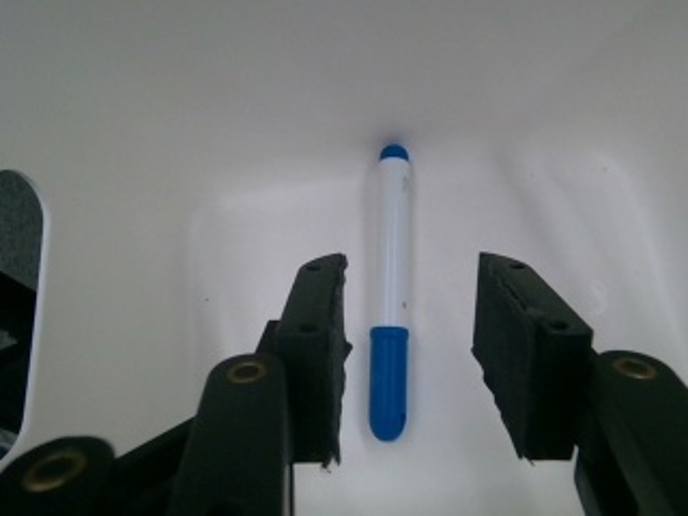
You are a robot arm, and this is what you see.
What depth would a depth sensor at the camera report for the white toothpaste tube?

I can't see the white toothpaste tube here.

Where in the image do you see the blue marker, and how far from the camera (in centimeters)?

column 390, row 291, 22 centimetres

